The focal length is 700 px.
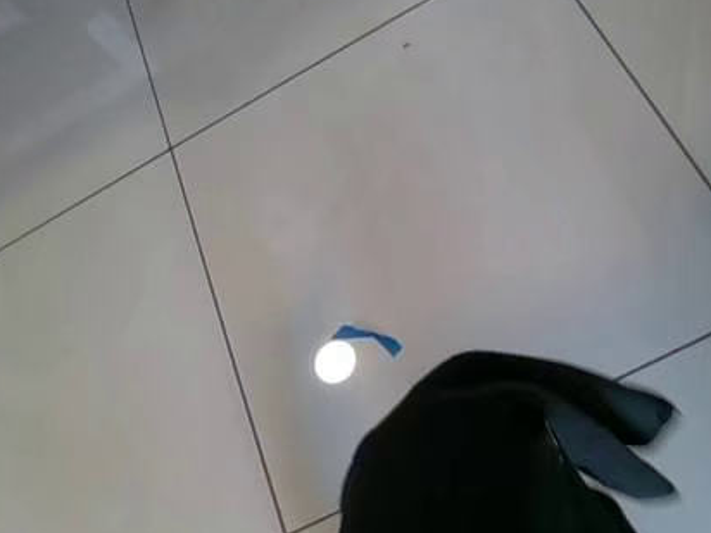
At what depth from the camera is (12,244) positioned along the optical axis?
3.855ft

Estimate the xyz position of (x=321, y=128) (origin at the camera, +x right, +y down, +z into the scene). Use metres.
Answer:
(-0.046, -0.196, 1.019)

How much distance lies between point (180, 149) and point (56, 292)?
28.8 centimetres

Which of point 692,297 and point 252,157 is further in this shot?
point 252,157

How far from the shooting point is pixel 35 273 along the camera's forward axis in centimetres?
113.1

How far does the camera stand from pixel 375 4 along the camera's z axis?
3.498ft

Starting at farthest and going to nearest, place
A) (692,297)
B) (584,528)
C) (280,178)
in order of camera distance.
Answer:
(280,178), (692,297), (584,528)

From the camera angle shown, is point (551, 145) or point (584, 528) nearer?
point (584, 528)

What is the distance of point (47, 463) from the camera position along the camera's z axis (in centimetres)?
99.6

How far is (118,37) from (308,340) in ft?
2.285

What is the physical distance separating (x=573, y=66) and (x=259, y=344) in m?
0.551

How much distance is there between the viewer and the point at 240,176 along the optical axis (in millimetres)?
1045

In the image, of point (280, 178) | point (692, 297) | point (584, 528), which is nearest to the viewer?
point (584, 528)

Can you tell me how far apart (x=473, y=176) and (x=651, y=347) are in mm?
312

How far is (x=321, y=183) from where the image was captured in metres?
0.985

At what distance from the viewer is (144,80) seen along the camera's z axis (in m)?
1.196

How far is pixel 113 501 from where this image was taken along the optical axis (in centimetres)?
94.0

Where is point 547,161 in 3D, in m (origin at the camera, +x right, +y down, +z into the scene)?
(0.243, -0.132, 0.869)

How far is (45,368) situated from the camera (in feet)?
3.461

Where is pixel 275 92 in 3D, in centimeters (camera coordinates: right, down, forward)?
(-11.8, -25.9, 107.8)

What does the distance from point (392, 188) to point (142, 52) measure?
55.7 cm

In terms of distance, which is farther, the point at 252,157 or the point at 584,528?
the point at 252,157

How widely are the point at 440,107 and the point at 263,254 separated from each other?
0.316 metres
